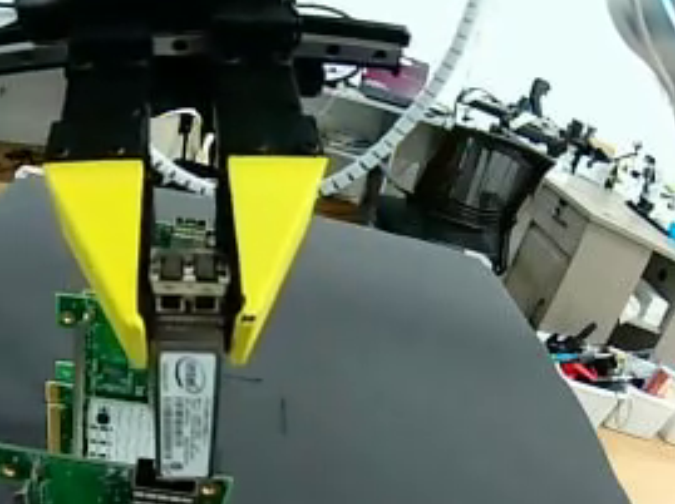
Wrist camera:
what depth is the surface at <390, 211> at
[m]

around 1.98 m

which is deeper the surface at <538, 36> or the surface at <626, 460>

the surface at <538, 36>

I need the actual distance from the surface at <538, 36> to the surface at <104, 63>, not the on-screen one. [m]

around 3.42 m

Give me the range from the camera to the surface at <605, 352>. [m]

around 1.96 m

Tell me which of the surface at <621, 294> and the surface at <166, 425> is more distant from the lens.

the surface at <621, 294>

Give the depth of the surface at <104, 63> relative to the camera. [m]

around 0.13 m

